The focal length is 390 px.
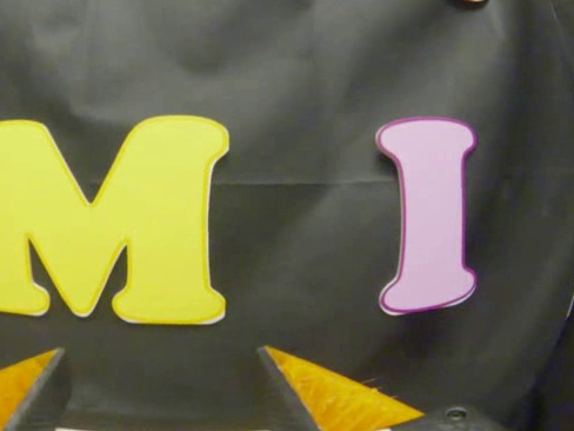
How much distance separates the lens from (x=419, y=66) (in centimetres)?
49.7

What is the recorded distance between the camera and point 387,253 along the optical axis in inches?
19.33

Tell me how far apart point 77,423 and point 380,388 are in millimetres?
476

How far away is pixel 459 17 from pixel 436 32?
0.074 meters

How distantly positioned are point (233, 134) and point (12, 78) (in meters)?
0.316

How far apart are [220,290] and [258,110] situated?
261mm

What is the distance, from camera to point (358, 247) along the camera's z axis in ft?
1.594

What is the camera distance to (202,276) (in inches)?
17.88

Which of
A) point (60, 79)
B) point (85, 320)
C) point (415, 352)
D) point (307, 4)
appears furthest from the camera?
point (415, 352)

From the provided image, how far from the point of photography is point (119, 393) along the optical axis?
44.2 cm

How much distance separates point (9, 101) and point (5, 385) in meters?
0.452

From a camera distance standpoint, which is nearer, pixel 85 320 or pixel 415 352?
pixel 85 320

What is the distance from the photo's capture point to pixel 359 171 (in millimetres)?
485

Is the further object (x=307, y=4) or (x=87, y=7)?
(x=307, y=4)

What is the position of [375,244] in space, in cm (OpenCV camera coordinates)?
(12.0, 4.3, 48.8)

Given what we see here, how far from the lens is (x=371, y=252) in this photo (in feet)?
1.602

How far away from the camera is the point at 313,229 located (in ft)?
1.568

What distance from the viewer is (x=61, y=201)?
15.71 inches

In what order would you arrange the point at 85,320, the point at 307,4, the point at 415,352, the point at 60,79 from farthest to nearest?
the point at 415,352
the point at 307,4
the point at 85,320
the point at 60,79

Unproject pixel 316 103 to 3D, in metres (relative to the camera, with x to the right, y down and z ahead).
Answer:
(0.046, -0.163, 0.475)

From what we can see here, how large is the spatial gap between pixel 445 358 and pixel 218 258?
442 millimetres

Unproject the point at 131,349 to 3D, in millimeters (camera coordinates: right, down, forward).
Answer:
(-196, 209, 444)
